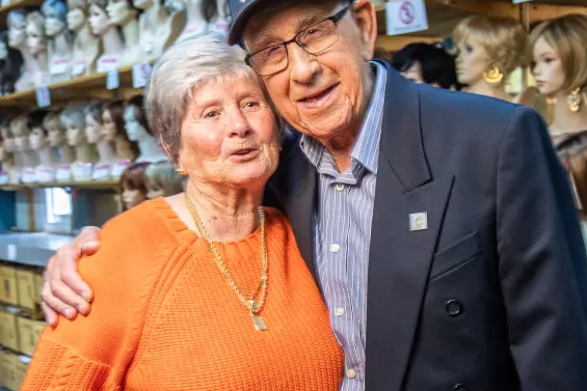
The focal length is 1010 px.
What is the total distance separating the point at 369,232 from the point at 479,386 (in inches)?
11.0

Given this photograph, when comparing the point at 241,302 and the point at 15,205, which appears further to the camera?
the point at 15,205

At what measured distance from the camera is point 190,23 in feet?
16.3

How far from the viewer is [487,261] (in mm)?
1399

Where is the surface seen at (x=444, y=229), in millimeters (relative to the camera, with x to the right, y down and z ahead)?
(212, 48, 1411)

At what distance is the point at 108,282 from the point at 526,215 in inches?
24.0

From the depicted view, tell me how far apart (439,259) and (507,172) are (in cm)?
15

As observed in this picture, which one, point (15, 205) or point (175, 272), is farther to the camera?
point (15, 205)

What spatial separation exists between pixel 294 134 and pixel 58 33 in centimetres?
494

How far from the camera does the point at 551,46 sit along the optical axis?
3084 mm

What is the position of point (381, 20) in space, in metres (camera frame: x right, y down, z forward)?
(0.34, -0.66, 3.88)

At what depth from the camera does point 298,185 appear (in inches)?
64.7

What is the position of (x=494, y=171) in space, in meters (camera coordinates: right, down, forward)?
(0.28, -0.03, 1.40)

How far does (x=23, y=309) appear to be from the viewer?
6701mm

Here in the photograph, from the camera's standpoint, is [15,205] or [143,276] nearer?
[143,276]

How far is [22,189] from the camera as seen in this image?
815 cm

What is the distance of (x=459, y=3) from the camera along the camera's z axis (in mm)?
3425

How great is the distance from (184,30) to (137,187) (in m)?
0.90

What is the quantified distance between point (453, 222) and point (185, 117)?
0.44 m

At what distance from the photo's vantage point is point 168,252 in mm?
1509

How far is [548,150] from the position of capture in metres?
1.42
